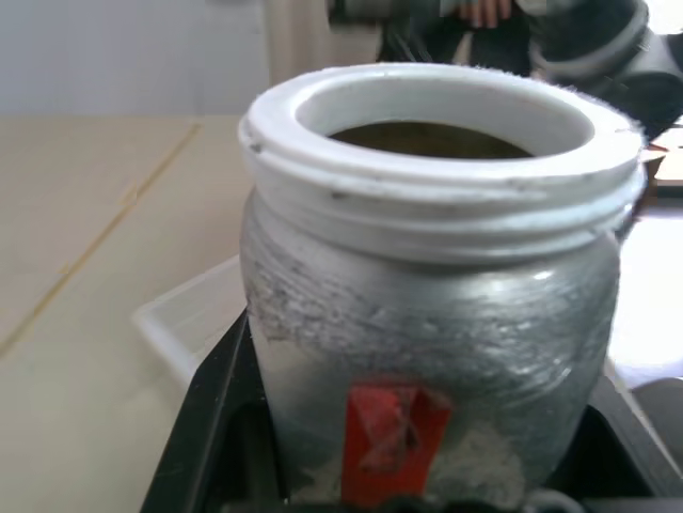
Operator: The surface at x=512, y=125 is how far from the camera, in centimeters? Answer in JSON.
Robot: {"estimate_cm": 6.2}
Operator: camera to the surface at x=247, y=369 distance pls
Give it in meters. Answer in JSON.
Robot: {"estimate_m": 0.065}
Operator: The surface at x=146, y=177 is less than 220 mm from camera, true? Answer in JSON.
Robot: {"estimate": false}
